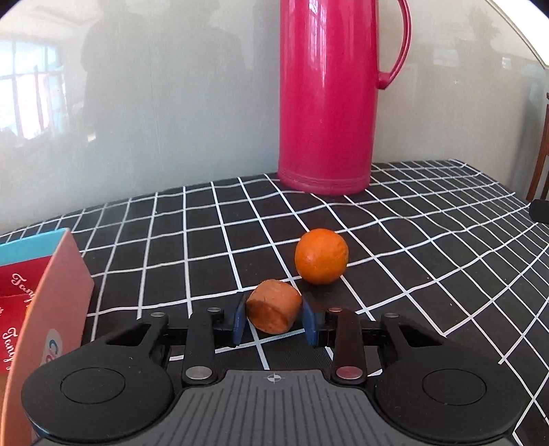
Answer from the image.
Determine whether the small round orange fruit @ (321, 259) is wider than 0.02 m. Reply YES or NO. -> YES.
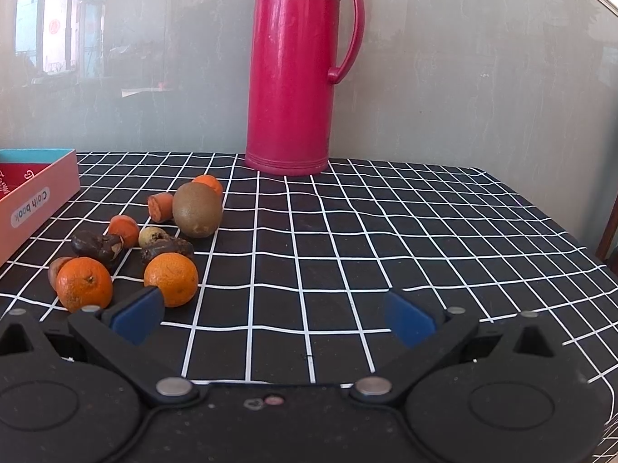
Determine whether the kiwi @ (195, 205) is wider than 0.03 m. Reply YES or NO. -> YES.
